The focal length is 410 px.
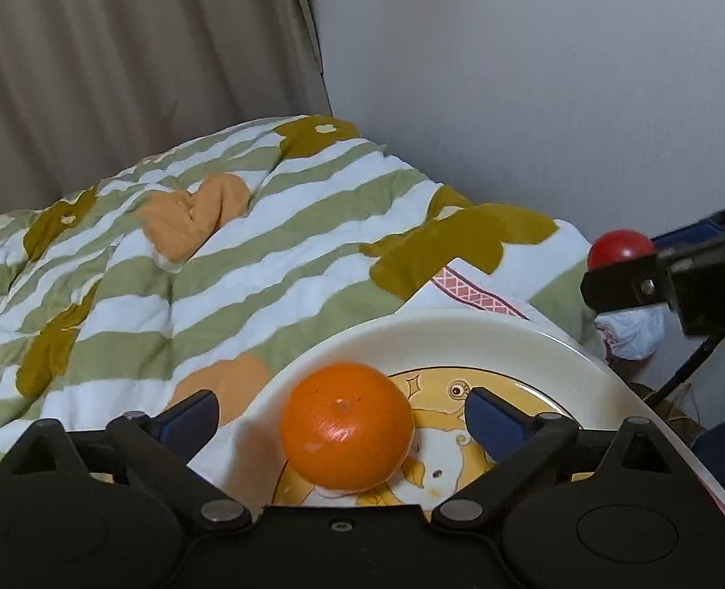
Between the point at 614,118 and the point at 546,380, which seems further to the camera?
the point at 614,118

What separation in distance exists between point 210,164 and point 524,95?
0.672 meters

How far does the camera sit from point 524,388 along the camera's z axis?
0.198 m

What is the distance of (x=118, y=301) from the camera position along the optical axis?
49.1 cm

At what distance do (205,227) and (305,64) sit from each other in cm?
69.2

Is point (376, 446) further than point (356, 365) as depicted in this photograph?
No

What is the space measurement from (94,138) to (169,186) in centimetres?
44.1

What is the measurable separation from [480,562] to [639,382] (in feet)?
2.590

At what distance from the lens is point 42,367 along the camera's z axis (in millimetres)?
445

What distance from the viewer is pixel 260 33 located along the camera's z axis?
1009mm

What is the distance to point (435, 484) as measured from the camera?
6.70 inches

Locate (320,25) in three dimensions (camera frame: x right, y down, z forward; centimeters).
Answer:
(-10.7, -74.8, 94.6)

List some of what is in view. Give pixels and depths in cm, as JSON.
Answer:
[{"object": "cream plate", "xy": [452, 328], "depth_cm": 20.6}, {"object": "orange", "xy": [346, 426], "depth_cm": 15.3}]

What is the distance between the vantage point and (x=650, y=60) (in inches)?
14.89

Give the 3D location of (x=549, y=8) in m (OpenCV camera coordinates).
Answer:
(0.293, -0.438, 0.459)

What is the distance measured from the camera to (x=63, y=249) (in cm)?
67.3

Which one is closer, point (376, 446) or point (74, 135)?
point (376, 446)

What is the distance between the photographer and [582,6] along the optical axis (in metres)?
0.413
